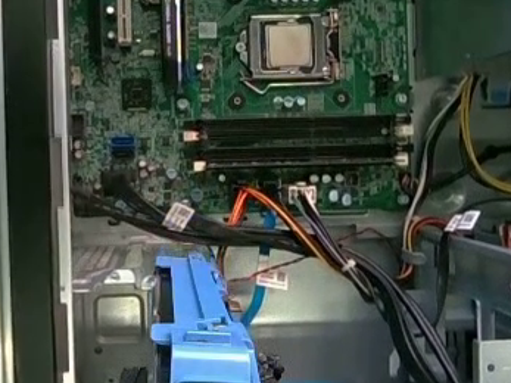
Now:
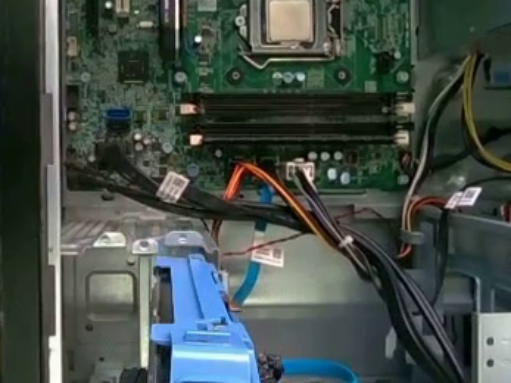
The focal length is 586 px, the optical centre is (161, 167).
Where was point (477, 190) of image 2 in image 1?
[476, 214]
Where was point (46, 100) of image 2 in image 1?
[55, 145]
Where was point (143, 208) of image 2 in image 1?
[149, 235]
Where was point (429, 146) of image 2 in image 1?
[428, 166]
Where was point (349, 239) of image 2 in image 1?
[352, 263]
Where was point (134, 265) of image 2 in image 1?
[141, 289]
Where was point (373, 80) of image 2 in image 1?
[372, 102]
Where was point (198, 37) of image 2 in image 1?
[199, 64]
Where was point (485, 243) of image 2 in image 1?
[484, 267]
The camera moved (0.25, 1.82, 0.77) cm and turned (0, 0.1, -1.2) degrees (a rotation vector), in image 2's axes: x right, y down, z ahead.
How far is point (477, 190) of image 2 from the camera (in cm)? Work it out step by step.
Match in image 1: (476, 214)
Lens distortion: small
Corrected for the turn = (476, 214) rotated by (0, -0.1, 1.2) degrees = (474, 221)
Parallax in y = 221 - 190 = 31 px
Pixels from centre = 221 - 167 = 54 px
Depth = (focal length * move down - pixels from centre * move ahead) / parallax = (586 * 1.82 - 54 * 0.77) / 31 = (1066.52 - 41.58) / 31 = 1024.94 / 31 = 33.1 cm
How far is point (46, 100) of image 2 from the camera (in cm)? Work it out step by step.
Match in image 1: (55, 145)
Lens distortion: small
Corrected for the turn = (55, 145) rotated by (0, -0.1, 1.2) degrees = (54, 143)
Parallax in y = 143 - 100 = 43 px
Pixels from centre = 143 - 167 = -24 px
Depth = (focal length * move down - pixels from centre * move ahead) / parallax = (586 * 1.82 - (-24) * 0.77) / 43 = (1066.52 - (-18.48)) / 43 = 1085 / 43 = 25.2 cm
